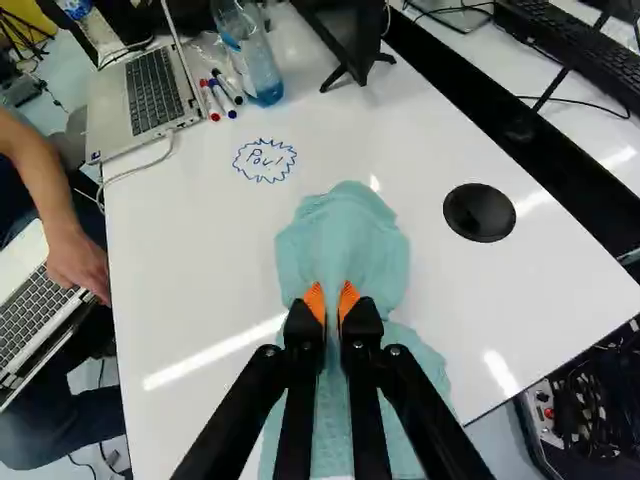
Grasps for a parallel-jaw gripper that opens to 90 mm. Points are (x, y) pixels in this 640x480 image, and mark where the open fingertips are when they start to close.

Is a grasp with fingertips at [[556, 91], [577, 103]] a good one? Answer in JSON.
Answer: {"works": false, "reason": "finger_hits_object"}

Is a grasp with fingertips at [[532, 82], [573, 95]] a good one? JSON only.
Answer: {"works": true}

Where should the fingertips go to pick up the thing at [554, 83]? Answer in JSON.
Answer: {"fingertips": [[545, 80], [566, 90]]}

